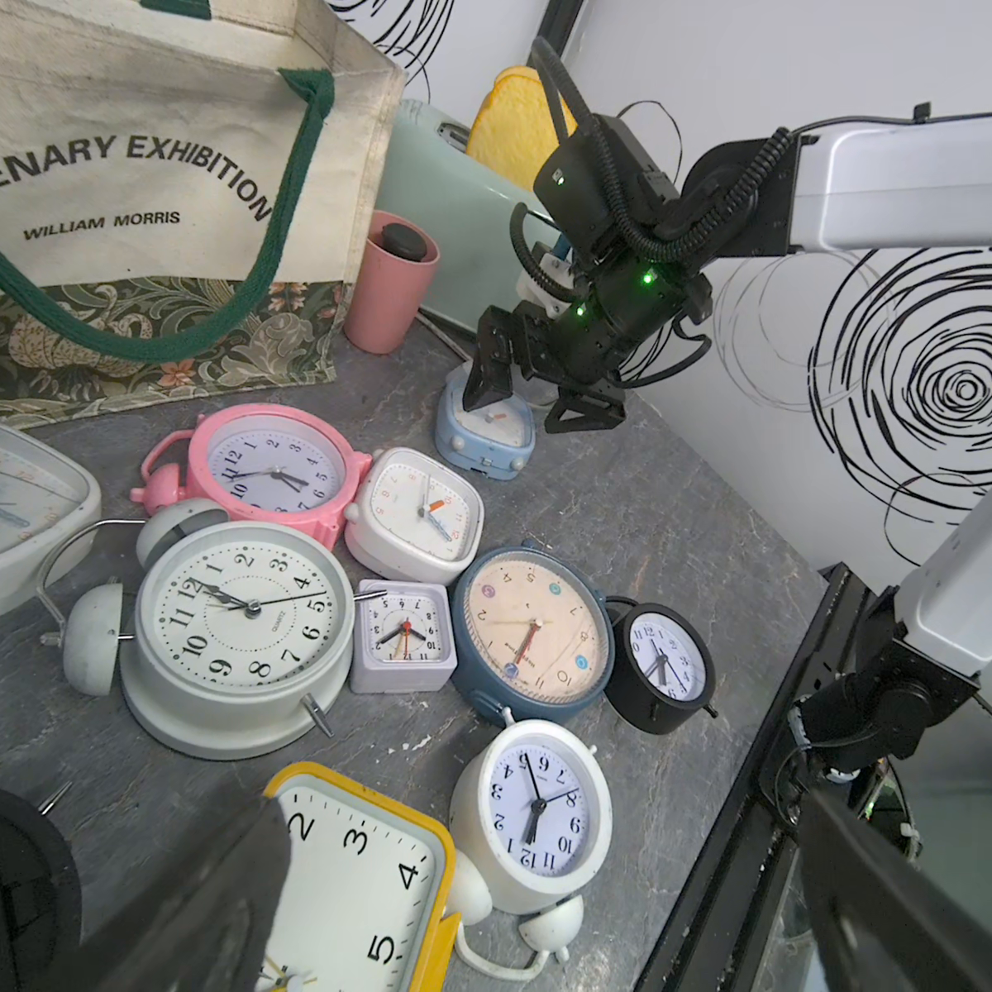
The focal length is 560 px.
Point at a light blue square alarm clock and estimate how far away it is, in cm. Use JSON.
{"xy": [485, 439], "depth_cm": 49.6}
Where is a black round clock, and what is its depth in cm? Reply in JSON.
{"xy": [661, 679], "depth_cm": 41.5}
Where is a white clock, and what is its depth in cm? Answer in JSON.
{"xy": [413, 518], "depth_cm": 40.5}
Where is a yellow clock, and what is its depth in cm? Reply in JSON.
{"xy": [364, 932], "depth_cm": 24.7}
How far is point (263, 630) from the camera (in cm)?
29.5
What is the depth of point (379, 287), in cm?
49.8
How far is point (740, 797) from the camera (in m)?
0.424
